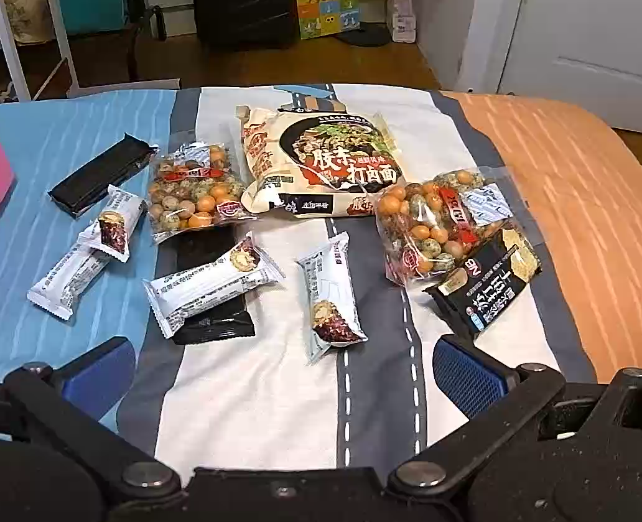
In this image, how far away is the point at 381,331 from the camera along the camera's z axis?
349 mm

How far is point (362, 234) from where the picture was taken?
0.42 metres

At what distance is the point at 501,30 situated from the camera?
1.21m

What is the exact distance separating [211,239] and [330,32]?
157.1 centimetres

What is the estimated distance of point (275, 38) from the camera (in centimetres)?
157.8

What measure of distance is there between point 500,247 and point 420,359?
0.433ft

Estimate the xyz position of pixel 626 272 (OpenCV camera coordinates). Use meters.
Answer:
(0.311, 0.016, 0.397)

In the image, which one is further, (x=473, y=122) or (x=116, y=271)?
(x=473, y=122)

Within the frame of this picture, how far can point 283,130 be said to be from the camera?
1.467ft

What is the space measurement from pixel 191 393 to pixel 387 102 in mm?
451

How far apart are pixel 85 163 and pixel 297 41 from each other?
1412 mm

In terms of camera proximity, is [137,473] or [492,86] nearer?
[137,473]

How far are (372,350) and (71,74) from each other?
139.8 centimetres

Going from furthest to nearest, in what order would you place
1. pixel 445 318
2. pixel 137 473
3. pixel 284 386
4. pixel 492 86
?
1. pixel 492 86
2. pixel 445 318
3. pixel 284 386
4. pixel 137 473

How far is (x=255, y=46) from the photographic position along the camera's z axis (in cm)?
162.4

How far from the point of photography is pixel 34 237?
0.41m

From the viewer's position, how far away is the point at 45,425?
0.06m

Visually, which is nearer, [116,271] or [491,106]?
[116,271]

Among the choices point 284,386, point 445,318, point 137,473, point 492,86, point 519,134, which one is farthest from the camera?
point 492,86

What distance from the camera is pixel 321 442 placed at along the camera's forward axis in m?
0.30

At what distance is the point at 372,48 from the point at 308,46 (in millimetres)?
253

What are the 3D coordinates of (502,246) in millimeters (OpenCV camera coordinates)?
(159, -11, 385)

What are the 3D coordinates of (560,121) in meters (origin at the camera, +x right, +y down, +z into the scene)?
(0.344, -0.191, 0.575)
